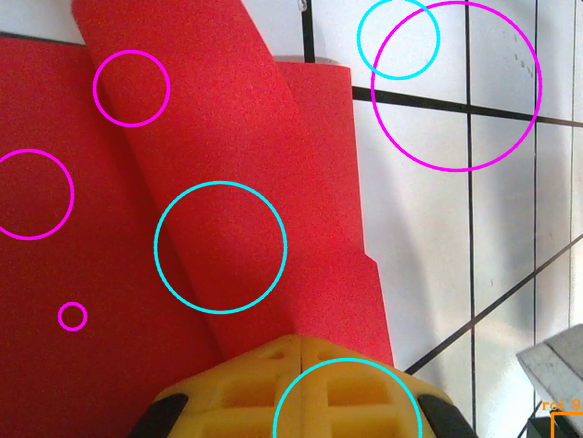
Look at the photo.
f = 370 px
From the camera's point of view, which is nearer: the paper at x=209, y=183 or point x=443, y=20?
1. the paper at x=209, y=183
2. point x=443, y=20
1
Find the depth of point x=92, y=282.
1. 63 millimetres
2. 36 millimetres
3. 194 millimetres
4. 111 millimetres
1
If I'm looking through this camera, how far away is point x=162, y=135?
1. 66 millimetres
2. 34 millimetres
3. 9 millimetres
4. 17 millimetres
1
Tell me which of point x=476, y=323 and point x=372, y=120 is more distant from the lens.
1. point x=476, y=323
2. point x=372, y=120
1
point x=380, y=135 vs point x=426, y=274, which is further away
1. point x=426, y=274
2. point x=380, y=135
1
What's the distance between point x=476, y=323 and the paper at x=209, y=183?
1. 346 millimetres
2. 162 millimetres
2
